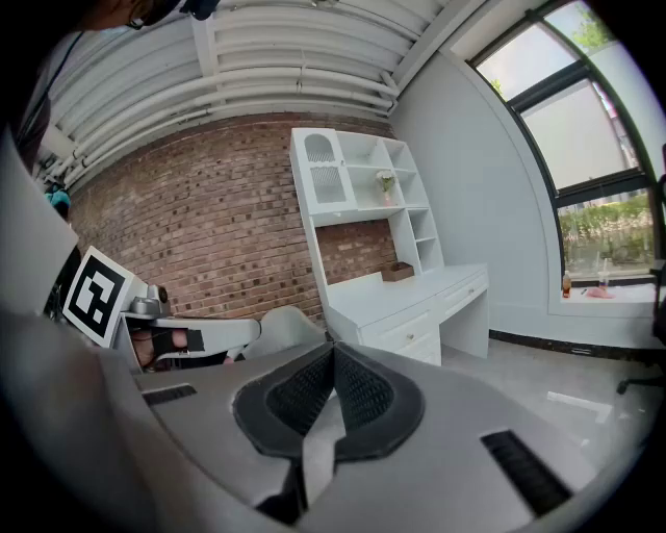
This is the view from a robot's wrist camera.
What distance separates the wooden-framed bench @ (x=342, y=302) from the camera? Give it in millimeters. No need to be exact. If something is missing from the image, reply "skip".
skip
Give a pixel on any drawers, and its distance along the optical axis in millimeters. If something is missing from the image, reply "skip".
(x=409, y=335), 543 mm
